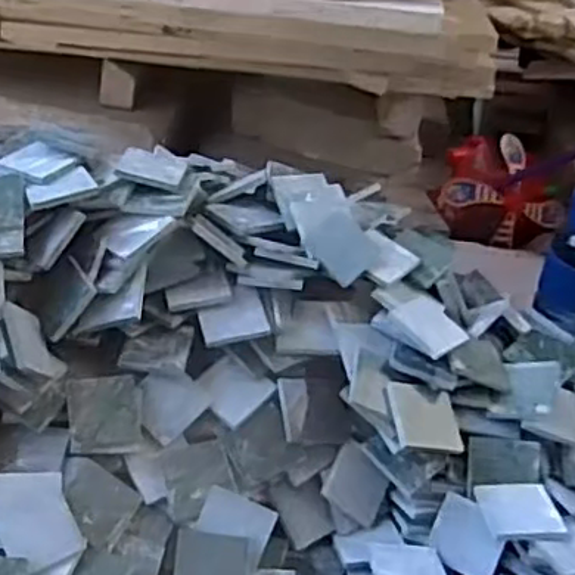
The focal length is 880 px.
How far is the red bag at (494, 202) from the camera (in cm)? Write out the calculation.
Edges: (432, 199), (557, 199)
True size ~ 19.7 cm
Size in pixels = 557 - 432 = 125 px
Distance from the camera = focal length * true size / size in pixels = 880 * 19.7 / 125 = 138.7 cm
